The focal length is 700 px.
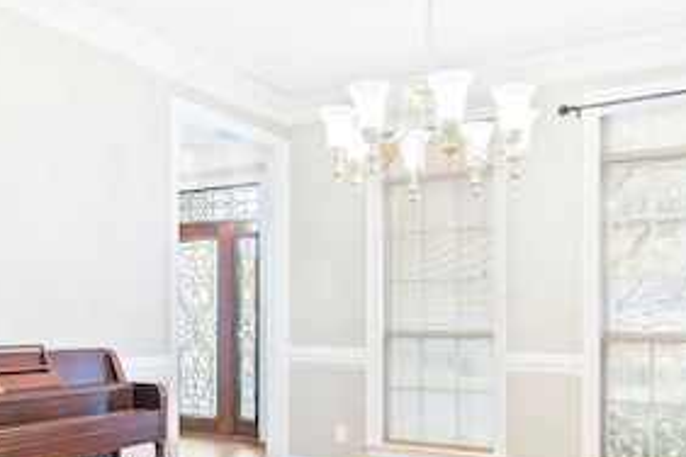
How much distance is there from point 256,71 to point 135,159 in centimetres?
116

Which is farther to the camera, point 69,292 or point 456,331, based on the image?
point 456,331

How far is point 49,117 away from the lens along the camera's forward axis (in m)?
3.50

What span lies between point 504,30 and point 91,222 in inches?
98.6

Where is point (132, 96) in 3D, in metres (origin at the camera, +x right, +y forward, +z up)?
(-1.17, 3.97, 0.71)

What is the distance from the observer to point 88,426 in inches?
105

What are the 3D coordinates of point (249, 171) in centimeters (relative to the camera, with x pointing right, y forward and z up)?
(-85, 637, 48)

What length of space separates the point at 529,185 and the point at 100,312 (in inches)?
105

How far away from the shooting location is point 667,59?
162 inches

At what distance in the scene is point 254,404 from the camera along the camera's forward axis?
21.1 ft

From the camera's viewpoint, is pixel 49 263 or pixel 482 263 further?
pixel 482 263

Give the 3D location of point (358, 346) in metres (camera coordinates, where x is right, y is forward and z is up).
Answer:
(0.11, 4.91, -0.85)

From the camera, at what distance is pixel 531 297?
4.36 m

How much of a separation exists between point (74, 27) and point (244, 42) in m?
0.97

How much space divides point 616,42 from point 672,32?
29 cm

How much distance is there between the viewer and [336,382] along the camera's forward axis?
16.3 feet

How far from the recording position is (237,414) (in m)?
6.51

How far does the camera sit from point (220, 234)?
668cm

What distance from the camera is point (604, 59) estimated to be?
4269 mm

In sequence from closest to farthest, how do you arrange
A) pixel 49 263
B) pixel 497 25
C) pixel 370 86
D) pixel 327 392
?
pixel 370 86
pixel 49 263
pixel 497 25
pixel 327 392

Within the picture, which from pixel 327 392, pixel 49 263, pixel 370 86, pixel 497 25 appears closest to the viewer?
pixel 370 86

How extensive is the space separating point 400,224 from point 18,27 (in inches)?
103

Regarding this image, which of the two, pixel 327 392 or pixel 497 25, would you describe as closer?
pixel 497 25
